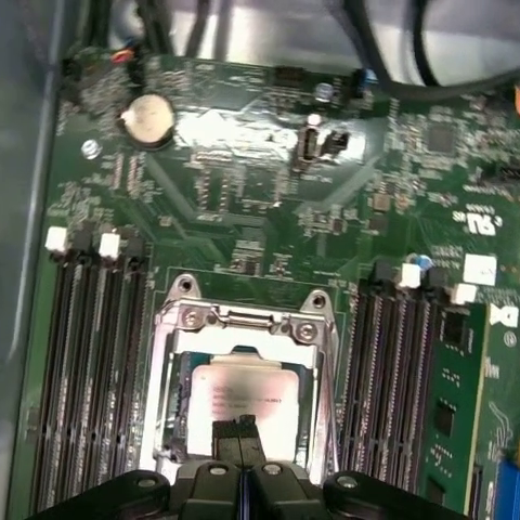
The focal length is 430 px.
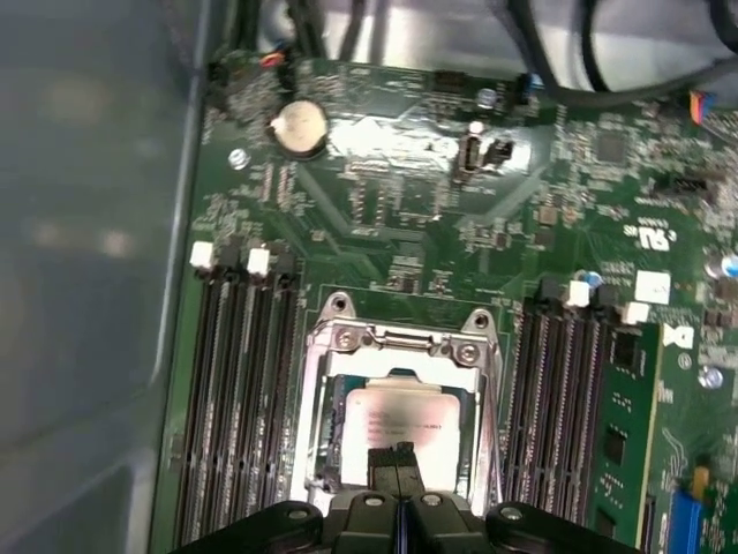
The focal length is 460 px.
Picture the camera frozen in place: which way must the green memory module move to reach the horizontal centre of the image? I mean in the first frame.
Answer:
Left
